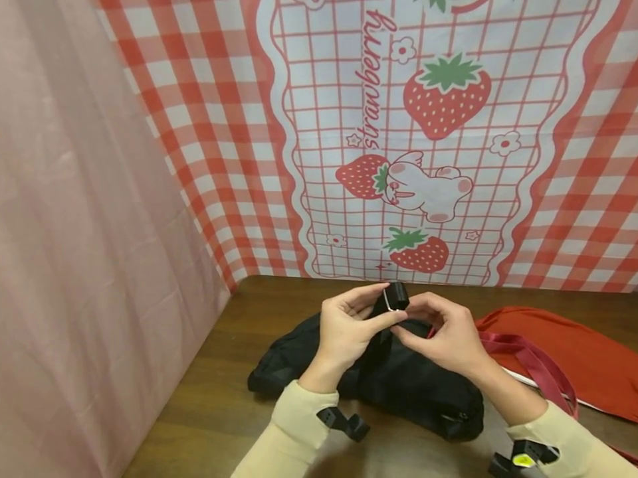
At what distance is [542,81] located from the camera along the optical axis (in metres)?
0.458

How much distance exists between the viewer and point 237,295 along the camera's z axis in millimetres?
871

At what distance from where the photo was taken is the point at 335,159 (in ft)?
1.985

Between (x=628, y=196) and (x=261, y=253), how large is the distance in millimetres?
768

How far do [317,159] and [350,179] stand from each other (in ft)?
0.258

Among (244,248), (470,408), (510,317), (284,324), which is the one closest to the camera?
(470,408)

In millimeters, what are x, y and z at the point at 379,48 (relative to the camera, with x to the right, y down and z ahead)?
(86, -301, 456)

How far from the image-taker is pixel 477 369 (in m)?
0.400

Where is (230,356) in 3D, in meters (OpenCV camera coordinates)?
(-0.185, 0.274, 0.680)

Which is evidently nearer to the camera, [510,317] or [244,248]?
[510,317]

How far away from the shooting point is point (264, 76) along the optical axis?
1.703 ft

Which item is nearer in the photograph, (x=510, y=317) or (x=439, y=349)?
(x=439, y=349)

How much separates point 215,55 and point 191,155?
21.5cm

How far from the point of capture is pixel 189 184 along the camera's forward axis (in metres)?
0.662

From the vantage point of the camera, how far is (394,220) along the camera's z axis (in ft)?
2.243

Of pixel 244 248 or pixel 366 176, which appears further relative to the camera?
pixel 244 248

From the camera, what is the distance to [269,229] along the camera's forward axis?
779 millimetres

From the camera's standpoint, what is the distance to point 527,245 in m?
0.670

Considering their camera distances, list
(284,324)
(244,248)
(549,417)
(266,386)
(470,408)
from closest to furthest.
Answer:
(549,417)
(470,408)
(266,386)
(284,324)
(244,248)

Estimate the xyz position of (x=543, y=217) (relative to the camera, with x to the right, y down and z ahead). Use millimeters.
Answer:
(434, -46, 617)

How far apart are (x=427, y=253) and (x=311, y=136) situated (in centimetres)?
38.5

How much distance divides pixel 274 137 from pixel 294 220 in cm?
21.4

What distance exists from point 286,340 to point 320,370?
0.311 m
